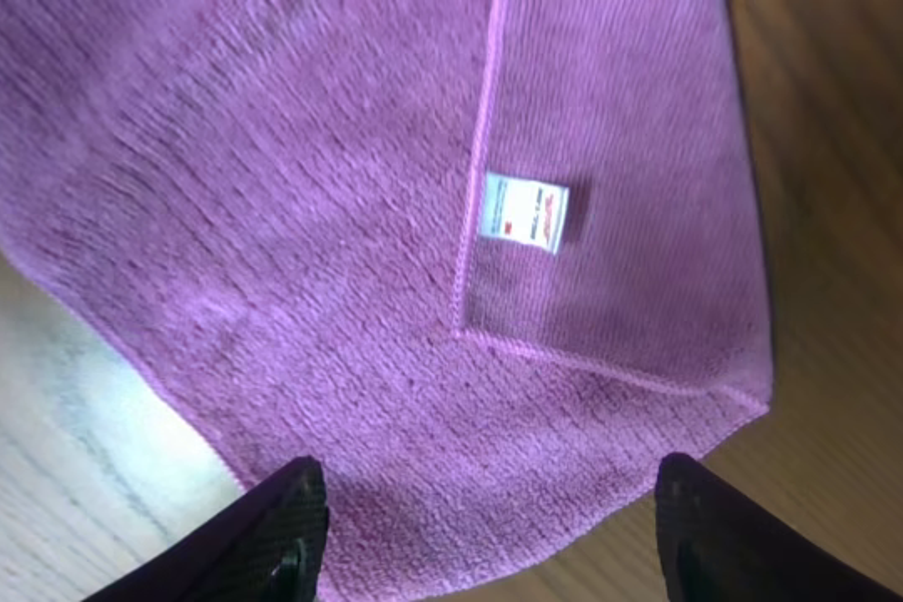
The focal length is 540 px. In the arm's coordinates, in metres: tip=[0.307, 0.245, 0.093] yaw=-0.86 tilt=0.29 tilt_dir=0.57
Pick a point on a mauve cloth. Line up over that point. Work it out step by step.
Mauve cloth: at (223, 147)
Where the gripper would land: (472, 354)
Error right in the image ≈ -0.086 m
Error up in the image ≈ 0.072 m
Image right, in the arm's axes = (cos(yaw), sin(yaw)) = (cos(-0.86), sin(-0.86)) = (0.652, -0.758)
Image up, in the arm's axes = (-sin(yaw), cos(yaw)) = (0.758, 0.652)
Move = error right × image right + error up × image up = -0.086 × (0.652, -0.758) + 0.072 × (0.758, 0.652) = (-0.001, 0.112) m
Goal = tip + move = (0.307, 0.245) + (-0.001, 0.112) = (0.306, 0.357) m
Length of the move = √((-0.001)² + 0.112²) = 0.112 m
Lined up already (within 0.02 m)? 0.112 ≥ 0.02, so no
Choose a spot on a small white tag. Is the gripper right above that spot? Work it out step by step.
Small white tag: at (524, 208)
Where the gripper would land: (472, 354)
Error right in the image ≈ 0.017 m
Error up in the image ≈ 0.052 m
Image right, in the arm's axes = (cos(yaw), sin(yaw)) = (cos(-0.86), sin(-0.86)) = (0.652, -0.758)
Image up, in the arm's axes = (-sin(yaw), cos(yaw)) = (0.758, 0.652)
Move = error right × image right + error up × image up = 0.017 × (0.652, -0.758) + 0.052 × (0.758, 0.652) = (0.051, 0.021) m
Goal = tip + move = (0.307, 0.245) + (0.051, 0.021) = (0.358, 0.266) m
Length of the move = √(0.051² + 0.021²) = 0.055 m
Lined up (within 0.02 m)? 0.055 ≥ 0.02, so no
